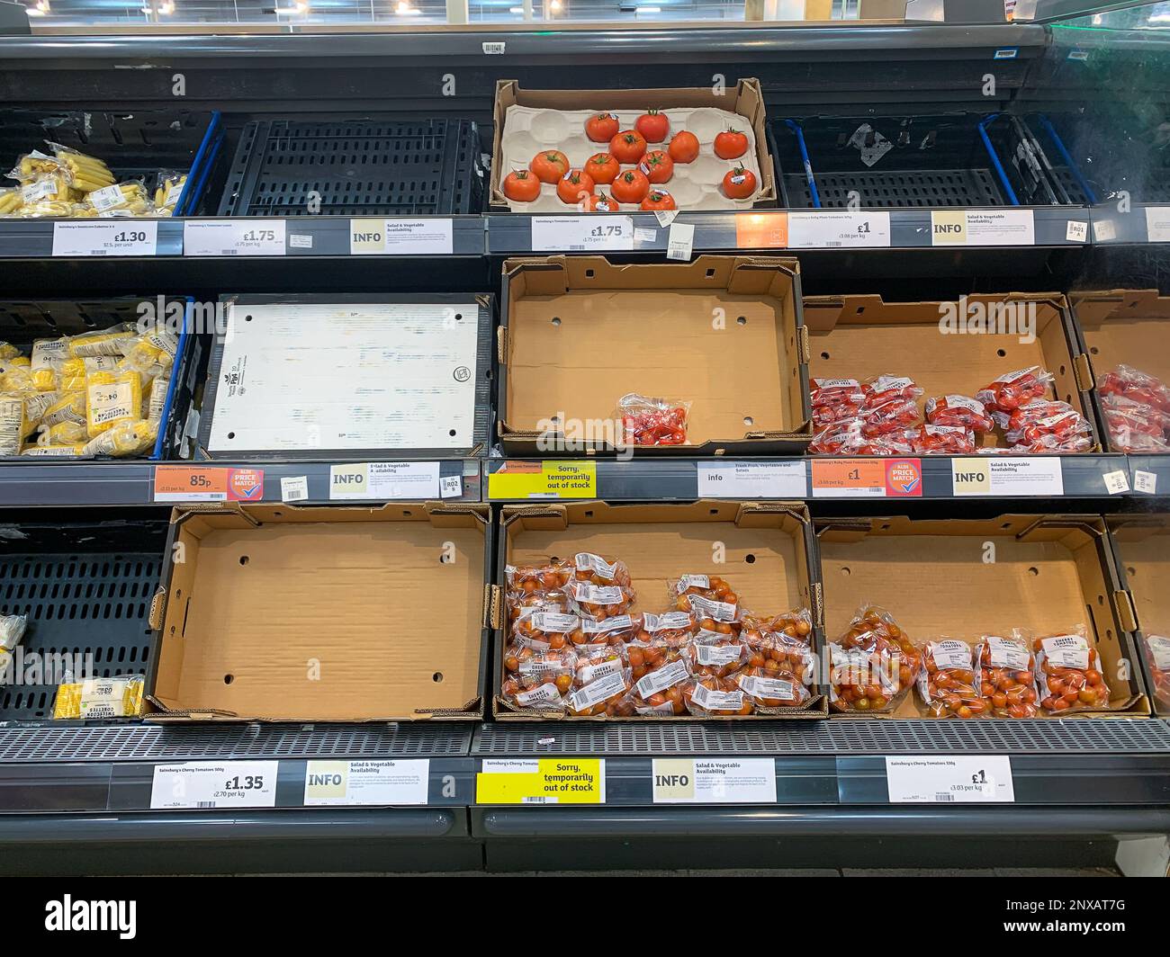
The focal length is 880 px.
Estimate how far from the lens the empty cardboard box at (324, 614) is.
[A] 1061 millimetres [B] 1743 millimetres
[A] 1061 millimetres
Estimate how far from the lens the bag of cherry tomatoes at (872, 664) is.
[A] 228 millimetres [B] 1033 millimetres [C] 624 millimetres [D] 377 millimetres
[B] 1033 millimetres
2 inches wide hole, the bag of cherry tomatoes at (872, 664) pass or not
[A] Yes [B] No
[B] No
